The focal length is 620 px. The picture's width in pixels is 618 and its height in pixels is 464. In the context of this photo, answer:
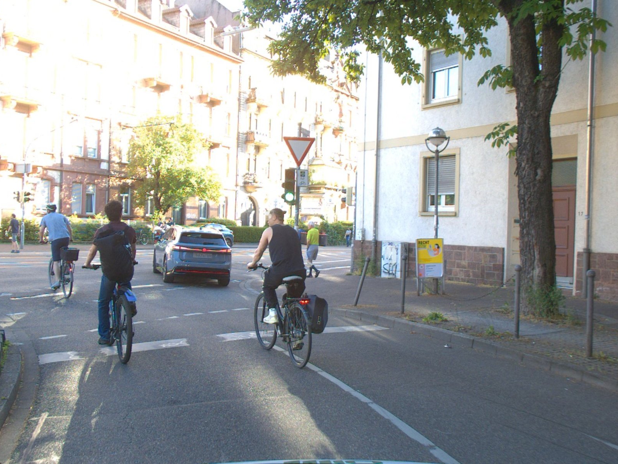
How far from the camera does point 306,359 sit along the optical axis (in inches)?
293

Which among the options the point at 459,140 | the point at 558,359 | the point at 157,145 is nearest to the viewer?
the point at 558,359

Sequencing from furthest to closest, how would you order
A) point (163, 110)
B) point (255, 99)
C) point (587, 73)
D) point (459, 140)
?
point (255, 99), point (163, 110), point (459, 140), point (587, 73)

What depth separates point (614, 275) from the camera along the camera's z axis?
13.3 metres

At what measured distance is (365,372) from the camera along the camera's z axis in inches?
273

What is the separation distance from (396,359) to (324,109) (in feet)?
211

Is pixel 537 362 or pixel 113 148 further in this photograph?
pixel 113 148

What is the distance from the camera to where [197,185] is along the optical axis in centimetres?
4212

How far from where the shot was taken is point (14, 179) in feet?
126

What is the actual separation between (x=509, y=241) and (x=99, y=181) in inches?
1345

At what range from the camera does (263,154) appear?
59522mm

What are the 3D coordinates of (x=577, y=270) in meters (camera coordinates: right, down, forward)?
(6.06, 0.83, 14.16)

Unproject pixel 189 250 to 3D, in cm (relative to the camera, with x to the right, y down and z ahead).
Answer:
(-319, 47, 1652)

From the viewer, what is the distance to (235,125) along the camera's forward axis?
186 feet

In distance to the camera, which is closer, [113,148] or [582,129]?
[582,129]

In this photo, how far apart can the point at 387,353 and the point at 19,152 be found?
1436 inches

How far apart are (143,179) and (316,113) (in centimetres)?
2681

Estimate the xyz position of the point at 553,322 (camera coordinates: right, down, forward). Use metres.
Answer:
(3.98, 1.41, 10.23)

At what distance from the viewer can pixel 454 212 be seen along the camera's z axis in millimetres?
17404

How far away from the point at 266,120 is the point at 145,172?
18977 mm

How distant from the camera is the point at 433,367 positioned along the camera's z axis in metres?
7.31

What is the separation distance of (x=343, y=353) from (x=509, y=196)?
31.1ft

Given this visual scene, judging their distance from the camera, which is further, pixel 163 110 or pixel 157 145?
pixel 163 110
